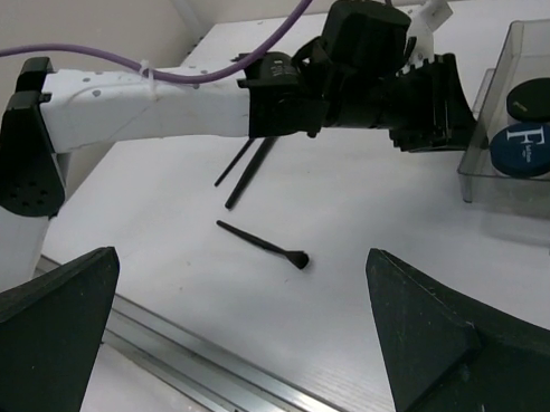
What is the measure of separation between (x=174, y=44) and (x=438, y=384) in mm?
1148

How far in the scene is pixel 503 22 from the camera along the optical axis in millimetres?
685

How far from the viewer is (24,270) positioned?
46.7cm

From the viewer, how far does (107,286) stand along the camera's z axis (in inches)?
5.47

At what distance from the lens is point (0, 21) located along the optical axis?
2.533ft

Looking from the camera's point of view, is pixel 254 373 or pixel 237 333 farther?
pixel 237 333

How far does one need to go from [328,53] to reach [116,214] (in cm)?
53.2

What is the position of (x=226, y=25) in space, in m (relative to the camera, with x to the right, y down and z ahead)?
(-0.121, -0.450, 1.078)

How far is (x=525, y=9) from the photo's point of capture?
0.68 m

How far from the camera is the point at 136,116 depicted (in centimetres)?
36.6

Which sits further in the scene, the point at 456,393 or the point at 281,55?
the point at 281,55

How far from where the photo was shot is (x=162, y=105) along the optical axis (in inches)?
14.38

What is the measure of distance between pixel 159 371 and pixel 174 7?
35.28 inches

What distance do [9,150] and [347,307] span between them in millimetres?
376

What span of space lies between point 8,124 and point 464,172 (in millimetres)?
436

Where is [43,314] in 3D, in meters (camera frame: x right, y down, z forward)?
(-0.053, 0.025, 0.097)

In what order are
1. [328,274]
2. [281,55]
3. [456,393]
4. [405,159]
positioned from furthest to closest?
[405,159] → [328,274] → [281,55] → [456,393]

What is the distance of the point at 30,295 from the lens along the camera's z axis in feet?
0.32

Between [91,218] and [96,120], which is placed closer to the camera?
[96,120]

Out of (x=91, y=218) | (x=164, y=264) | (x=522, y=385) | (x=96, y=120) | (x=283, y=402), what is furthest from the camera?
(x=91, y=218)

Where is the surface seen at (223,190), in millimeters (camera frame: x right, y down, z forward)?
(-85, -25, 708)

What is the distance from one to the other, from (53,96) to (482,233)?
453 mm

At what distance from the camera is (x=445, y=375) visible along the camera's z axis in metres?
0.09
